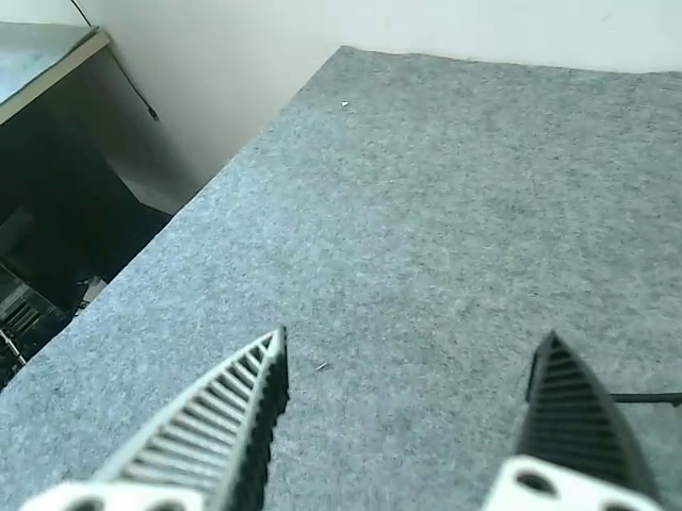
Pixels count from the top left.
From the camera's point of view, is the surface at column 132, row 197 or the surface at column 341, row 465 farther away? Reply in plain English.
Between the surface at column 341, row 465 and the surface at column 132, row 197, the one lying at greater depth is the surface at column 132, row 197.
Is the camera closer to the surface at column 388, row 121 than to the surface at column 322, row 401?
no
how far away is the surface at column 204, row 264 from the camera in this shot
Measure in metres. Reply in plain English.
In this image, the depth of the surface at column 204, row 264 is roughly 0.446 metres.
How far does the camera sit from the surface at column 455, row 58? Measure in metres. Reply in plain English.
The surface at column 455, row 58 appears at a camera distance of 0.539 metres.
